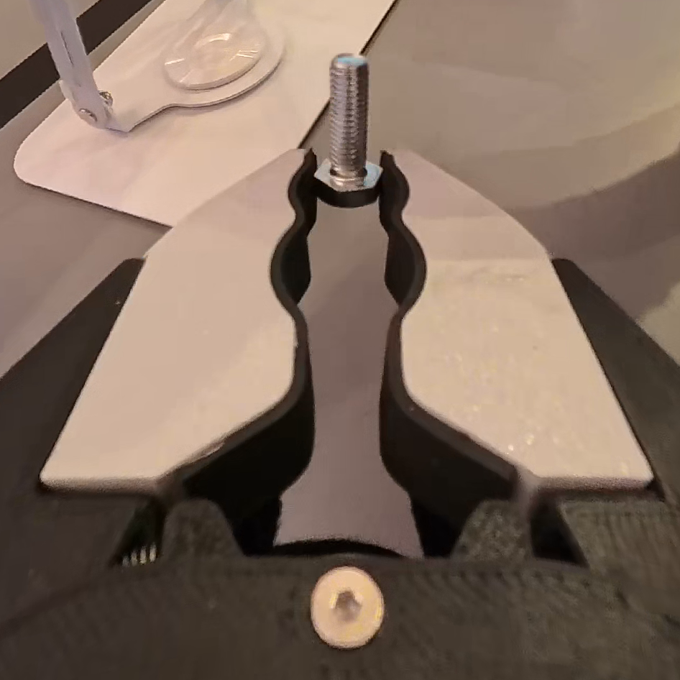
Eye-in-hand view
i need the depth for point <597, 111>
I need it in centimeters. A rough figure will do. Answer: 25 cm
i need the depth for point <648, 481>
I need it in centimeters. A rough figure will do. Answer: 7 cm
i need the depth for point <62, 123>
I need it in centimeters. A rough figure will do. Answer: 33 cm
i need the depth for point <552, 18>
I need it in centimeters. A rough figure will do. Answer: 28 cm
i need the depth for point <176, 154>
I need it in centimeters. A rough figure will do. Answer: 29 cm
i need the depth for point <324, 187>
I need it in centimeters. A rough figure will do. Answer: 12 cm
